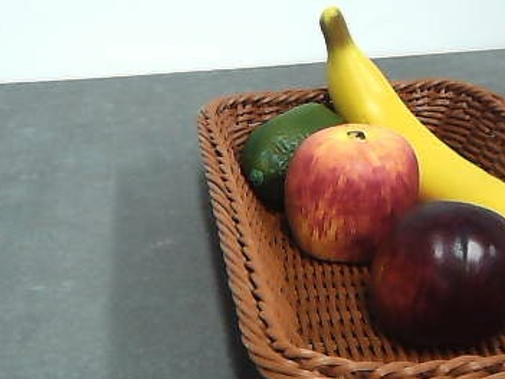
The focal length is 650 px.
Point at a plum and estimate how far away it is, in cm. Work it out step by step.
Pixel: (448, 270)
Opposite edges: (439, 347), (454, 202)
Span in pixels = √((454 − 439)² + (347 − 202)²) = 146 px
True span ≈ 6.3 cm
Depth = focal length × true span / span in pixels = 650 × 6.3 / 146 = 28.0 cm
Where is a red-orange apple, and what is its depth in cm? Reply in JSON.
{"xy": [350, 192], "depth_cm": 32.3}
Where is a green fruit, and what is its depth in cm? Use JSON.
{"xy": [282, 141], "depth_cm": 38.8}
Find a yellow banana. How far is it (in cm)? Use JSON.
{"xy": [440, 165], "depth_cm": 36.2}
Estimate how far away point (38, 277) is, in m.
0.38
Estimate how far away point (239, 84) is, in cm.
67.1
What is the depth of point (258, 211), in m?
0.38
